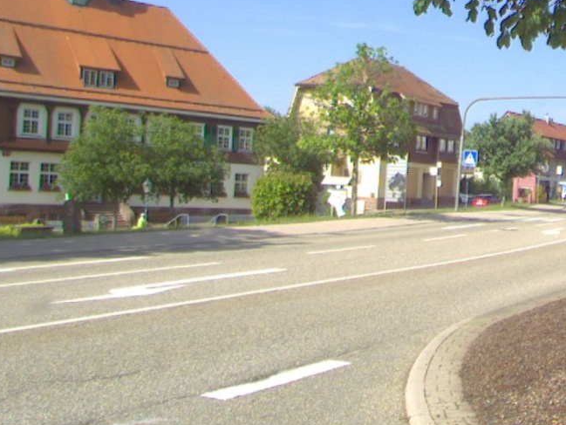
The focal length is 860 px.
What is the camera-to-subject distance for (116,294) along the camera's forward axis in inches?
475

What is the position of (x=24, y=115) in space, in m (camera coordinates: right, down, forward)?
(-17.07, -6.42, 63.59)

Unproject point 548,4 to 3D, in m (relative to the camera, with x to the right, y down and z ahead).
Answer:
(2.62, -2.00, 8.17)

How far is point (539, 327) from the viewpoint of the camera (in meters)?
8.54

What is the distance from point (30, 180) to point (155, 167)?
11.3 meters

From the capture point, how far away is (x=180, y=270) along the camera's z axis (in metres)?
14.9

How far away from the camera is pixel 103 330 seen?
9.48 metres

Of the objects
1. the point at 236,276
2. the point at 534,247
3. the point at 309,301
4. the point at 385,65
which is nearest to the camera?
the point at 309,301

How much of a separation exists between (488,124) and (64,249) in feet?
126

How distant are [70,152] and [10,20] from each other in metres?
15.3

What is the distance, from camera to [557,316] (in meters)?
9.16

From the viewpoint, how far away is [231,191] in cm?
7188

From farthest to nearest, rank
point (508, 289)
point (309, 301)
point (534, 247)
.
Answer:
point (534, 247) → point (508, 289) → point (309, 301)

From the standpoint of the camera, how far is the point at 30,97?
207 ft

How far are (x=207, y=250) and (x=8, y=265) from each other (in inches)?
181

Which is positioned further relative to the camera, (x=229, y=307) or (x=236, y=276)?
(x=236, y=276)

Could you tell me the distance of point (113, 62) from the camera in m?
67.6

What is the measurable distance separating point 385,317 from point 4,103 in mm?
56328

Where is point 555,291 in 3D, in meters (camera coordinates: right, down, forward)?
(4.07, 1.17, 12.40)

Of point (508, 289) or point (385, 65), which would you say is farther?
point (385, 65)

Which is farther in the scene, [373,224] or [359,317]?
[373,224]

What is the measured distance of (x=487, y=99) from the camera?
4347 cm

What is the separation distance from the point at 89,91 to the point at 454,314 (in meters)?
57.8
